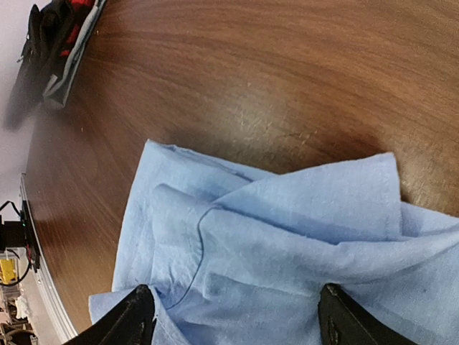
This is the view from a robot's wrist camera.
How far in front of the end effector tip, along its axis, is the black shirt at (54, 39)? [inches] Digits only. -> 9.6
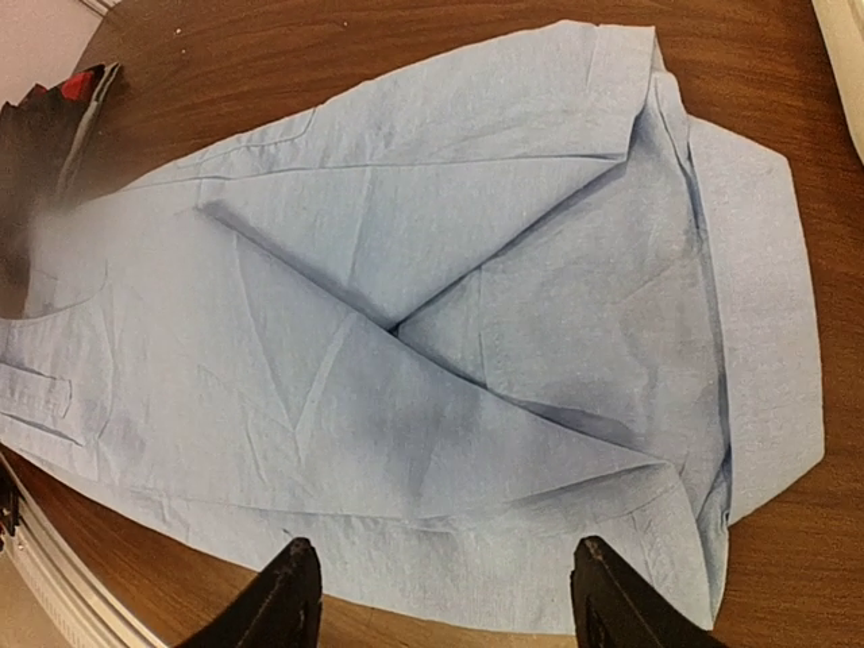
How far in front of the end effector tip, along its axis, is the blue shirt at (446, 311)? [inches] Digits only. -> 4.7
